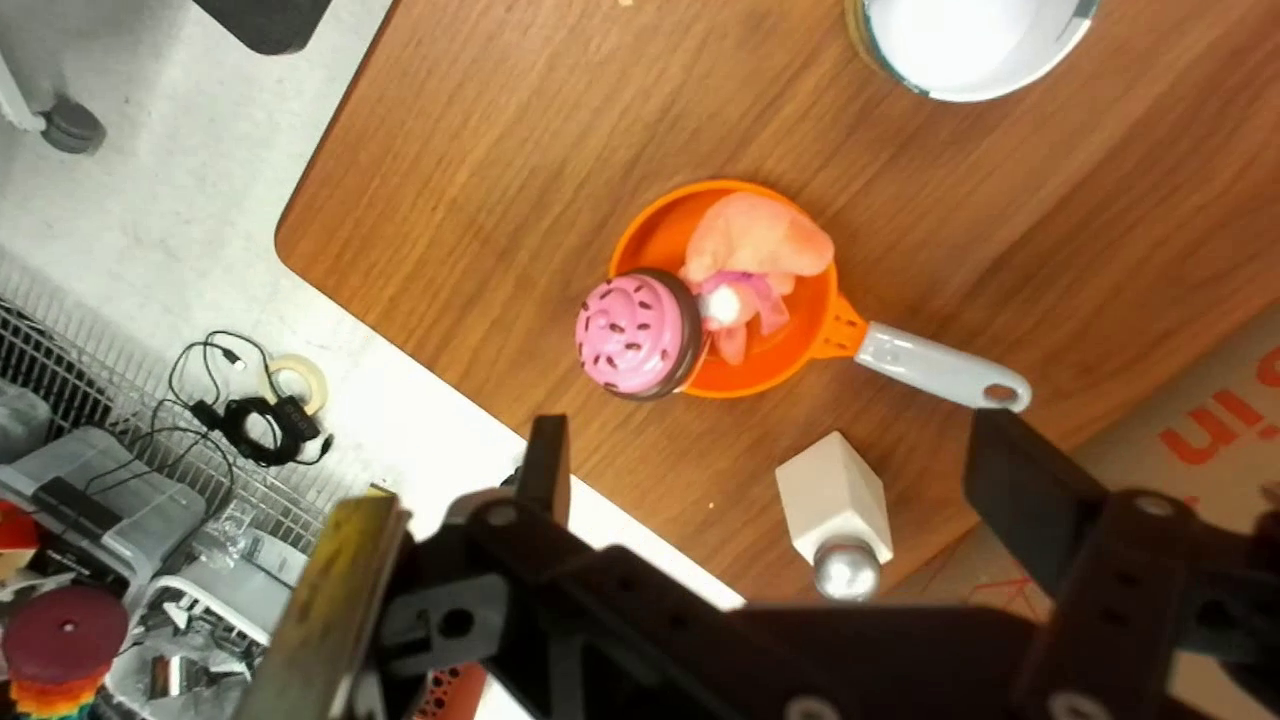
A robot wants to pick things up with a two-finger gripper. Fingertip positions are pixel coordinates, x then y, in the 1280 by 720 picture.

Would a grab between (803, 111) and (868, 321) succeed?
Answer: No

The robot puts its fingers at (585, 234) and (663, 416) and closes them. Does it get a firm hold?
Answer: Yes

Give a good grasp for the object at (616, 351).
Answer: [[613, 210], [678, 423]]

